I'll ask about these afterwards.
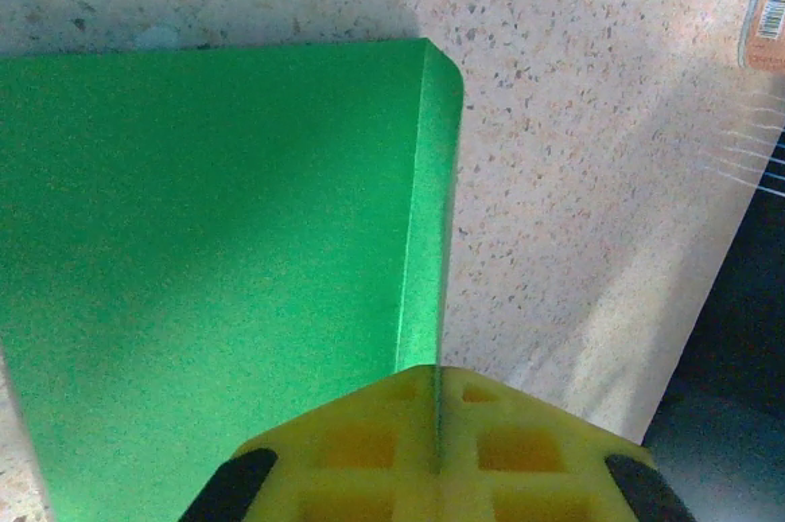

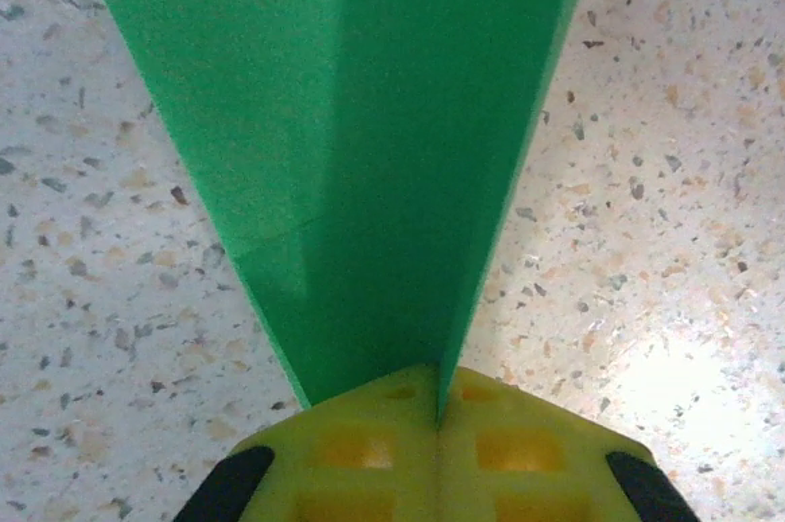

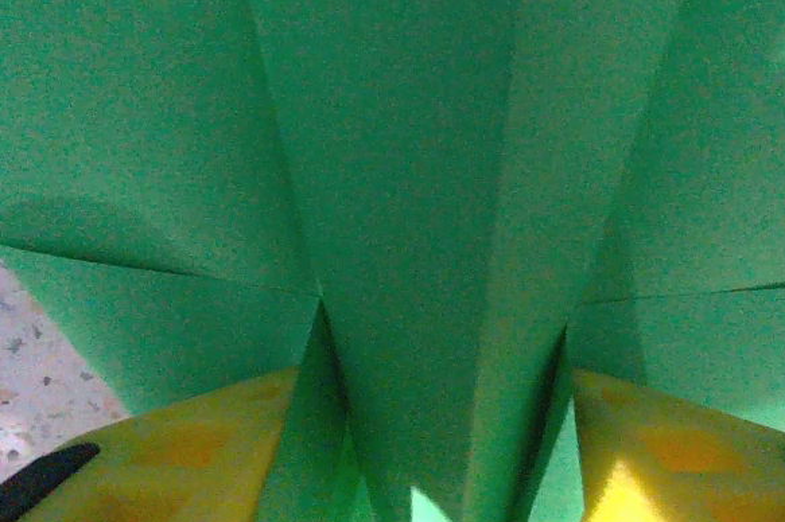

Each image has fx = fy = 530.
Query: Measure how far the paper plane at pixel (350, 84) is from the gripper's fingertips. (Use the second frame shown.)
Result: 2.3 inches
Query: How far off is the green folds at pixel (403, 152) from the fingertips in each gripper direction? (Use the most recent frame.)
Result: left 0.2 inches, up 1.9 inches, back 0.2 inches
